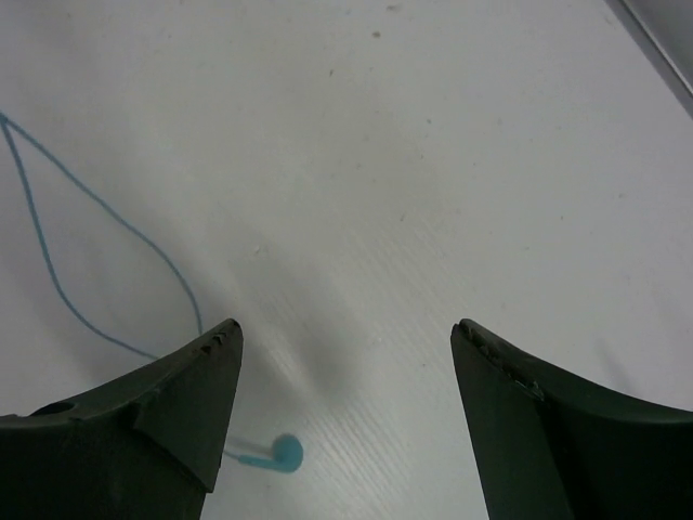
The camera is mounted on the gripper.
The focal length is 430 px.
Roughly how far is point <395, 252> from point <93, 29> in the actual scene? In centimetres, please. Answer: I get 22.2 centimetres.
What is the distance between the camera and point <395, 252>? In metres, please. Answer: 0.270 metres from the camera.
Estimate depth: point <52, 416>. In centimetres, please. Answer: 6.9 centimetres.
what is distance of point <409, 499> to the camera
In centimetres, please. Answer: About 24.7 centimetres from the camera.
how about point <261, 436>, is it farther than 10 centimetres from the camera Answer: yep
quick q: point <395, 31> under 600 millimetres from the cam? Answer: yep
